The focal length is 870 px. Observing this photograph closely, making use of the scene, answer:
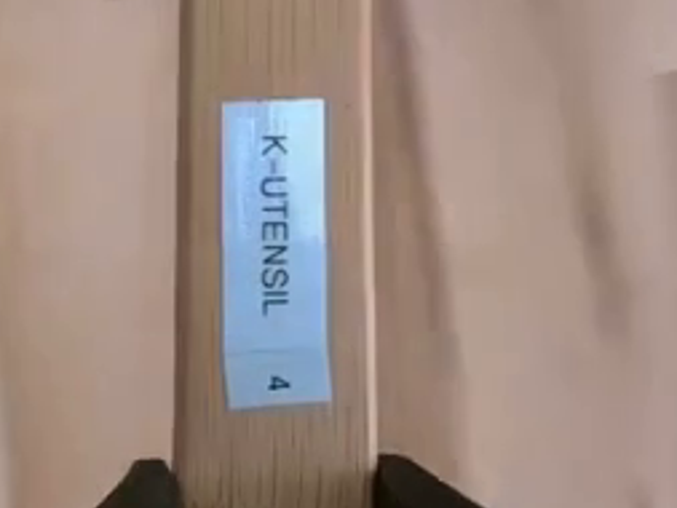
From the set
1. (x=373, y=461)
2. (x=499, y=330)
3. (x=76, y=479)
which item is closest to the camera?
(x=373, y=461)

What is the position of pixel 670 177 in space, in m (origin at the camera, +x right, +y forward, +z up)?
(0.074, 0.213, 0.017)

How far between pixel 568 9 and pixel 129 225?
11.2 centimetres

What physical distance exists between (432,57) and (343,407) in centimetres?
12.9

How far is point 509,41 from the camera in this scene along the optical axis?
0.690 feet

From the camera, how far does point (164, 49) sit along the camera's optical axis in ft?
0.631

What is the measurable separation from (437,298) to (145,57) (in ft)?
0.273

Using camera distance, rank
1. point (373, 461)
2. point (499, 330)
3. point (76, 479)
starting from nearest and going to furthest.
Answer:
point (373, 461) → point (76, 479) → point (499, 330)

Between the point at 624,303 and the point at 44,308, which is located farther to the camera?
the point at 624,303

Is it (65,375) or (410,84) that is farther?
(410,84)

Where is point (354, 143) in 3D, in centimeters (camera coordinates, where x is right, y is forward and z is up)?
(0.1, 9.8, 1.2)

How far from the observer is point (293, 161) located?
0.315 feet

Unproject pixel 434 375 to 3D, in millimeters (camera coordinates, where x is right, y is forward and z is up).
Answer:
(20, 193, -27)

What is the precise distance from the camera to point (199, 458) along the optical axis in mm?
89

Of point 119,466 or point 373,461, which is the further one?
point 119,466

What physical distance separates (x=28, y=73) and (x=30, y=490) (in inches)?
3.55

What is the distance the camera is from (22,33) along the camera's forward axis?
0.611ft

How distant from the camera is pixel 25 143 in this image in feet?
0.598

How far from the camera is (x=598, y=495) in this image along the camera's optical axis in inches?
7.75

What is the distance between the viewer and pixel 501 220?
0.665ft

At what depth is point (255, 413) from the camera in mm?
91

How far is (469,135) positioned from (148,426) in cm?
9.7

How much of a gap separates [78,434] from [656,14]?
163 mm
